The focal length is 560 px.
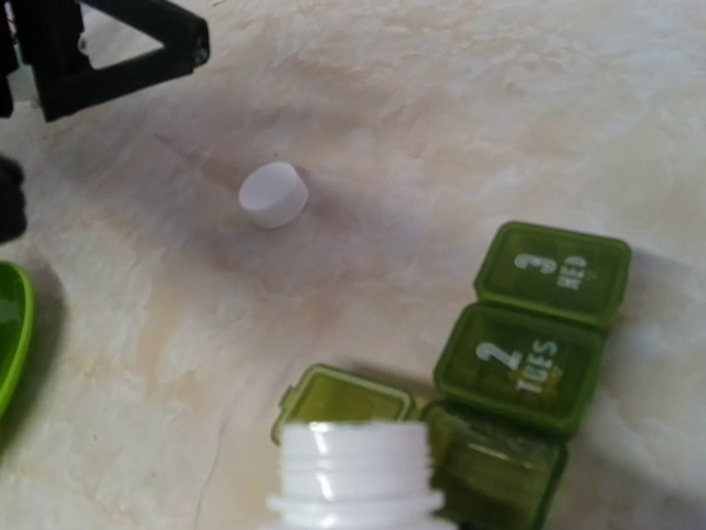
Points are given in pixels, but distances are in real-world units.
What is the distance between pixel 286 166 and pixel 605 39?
0.522 feet

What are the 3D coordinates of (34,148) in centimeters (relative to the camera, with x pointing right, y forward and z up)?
(-26.0, 42.7, 9.7)

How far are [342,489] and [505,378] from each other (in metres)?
0.072

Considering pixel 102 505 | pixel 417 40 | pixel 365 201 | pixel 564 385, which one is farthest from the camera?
pixel 417 40

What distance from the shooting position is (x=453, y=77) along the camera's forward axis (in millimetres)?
260

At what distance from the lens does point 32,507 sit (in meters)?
0.204

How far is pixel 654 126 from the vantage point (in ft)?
0.646

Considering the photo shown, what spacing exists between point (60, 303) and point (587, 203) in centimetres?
25.7

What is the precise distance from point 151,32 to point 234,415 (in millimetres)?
133

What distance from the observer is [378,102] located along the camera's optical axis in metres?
0.272

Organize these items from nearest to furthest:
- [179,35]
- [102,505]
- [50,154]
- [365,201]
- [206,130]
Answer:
[179,35] → [102,505] → [365,201] → [206,130] → [50,154]

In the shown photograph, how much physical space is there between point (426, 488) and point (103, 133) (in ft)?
1.235

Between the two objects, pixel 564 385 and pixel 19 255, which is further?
pixel 19 255

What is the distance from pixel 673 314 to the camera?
0.154 meters

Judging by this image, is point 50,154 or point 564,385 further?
point 50,154

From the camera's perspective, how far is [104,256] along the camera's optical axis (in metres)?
0.287

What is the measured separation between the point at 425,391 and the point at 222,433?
74mm

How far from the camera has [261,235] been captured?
24.5cm

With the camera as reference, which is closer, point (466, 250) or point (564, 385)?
point (564, 385)

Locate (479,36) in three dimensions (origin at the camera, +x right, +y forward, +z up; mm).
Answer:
(68, 273, 117)

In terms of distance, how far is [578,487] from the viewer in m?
0.137

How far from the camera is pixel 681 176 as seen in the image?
180 millimetres

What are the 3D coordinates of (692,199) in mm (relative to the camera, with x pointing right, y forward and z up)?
(117, 173, 22)
